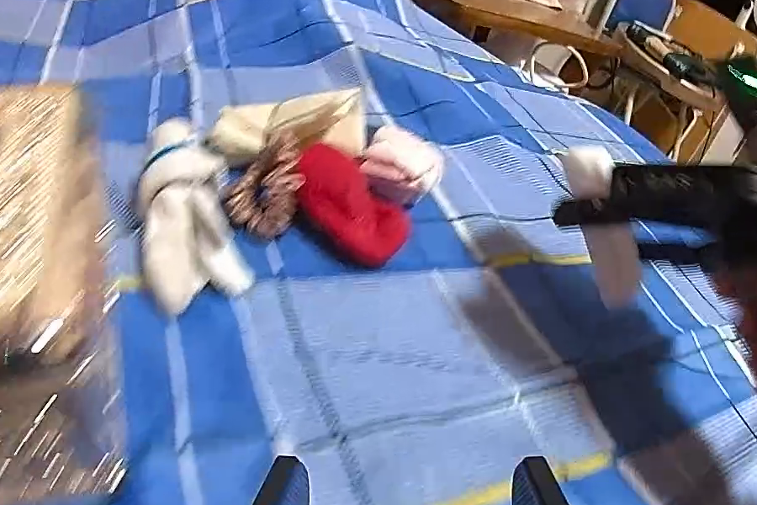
In a 1x2 grid whose cells are indexed by decreasing x, which cell contains the brown patterned scrunchie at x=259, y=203, column 0 or column 1?
column 1
For someone behind the camera facing the same way, is the brown patterned scrunchie on their right-hand side?
no
